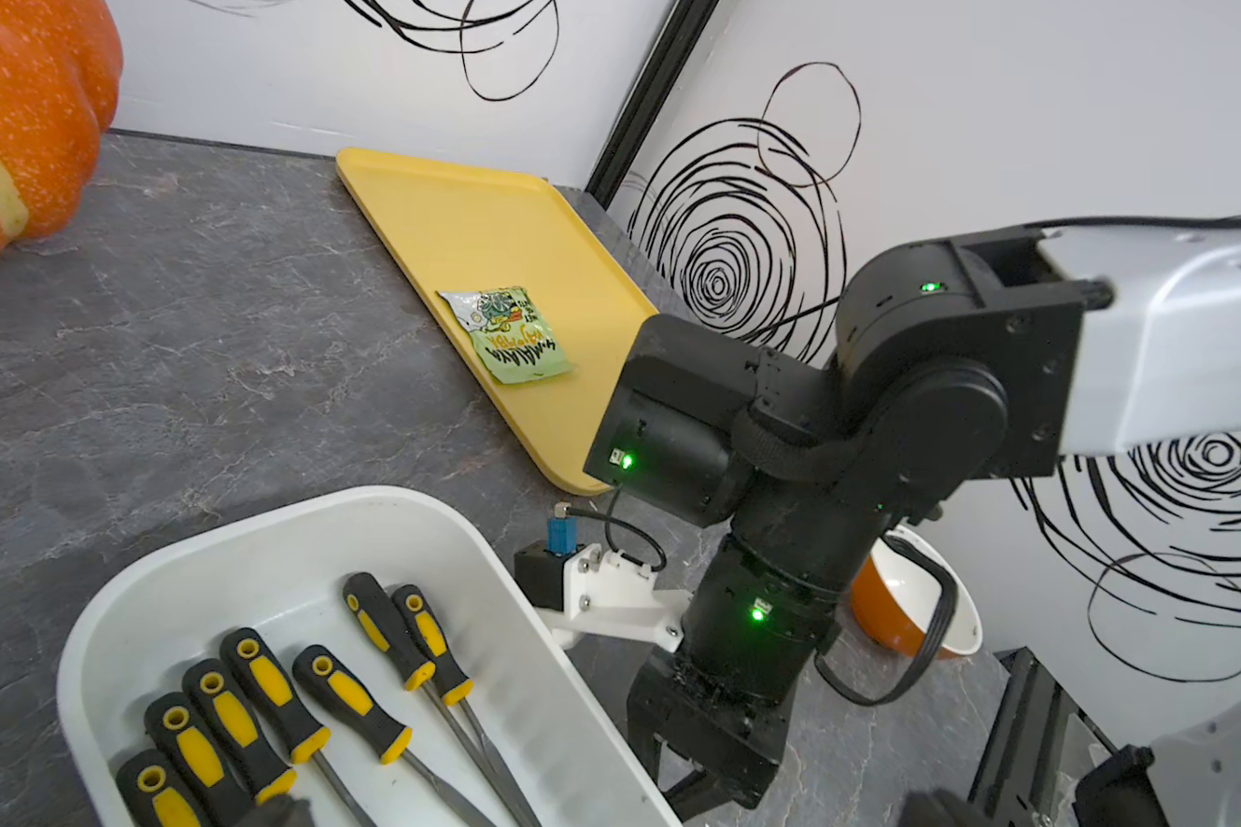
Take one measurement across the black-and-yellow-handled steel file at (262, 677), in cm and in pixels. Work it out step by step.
Real size ≈ 6.1 cm
Edge pixels: (231, 632), (316, 753)
Size in pixels = √((316 − 231)² + (753 − 632)²) = 148 px
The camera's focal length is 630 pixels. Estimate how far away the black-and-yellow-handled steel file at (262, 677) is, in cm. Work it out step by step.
Distance from the camera = focal length × real size / size in pixels = 630 × 6.1 / 148 = 26.0 cm
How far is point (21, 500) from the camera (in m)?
0.277
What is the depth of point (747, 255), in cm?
77.4
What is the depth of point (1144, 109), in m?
0.525
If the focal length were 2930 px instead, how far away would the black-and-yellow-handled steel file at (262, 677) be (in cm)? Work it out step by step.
Distance from the camera = focal length × real size / size in pixels = 2930 × 6.1 / 148 = 120.8 cm
